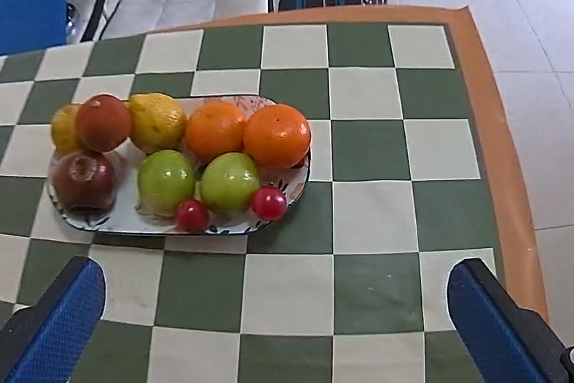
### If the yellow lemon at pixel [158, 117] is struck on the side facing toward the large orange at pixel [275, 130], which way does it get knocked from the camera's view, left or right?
Left.

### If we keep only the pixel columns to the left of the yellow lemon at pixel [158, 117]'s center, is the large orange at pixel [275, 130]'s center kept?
No.

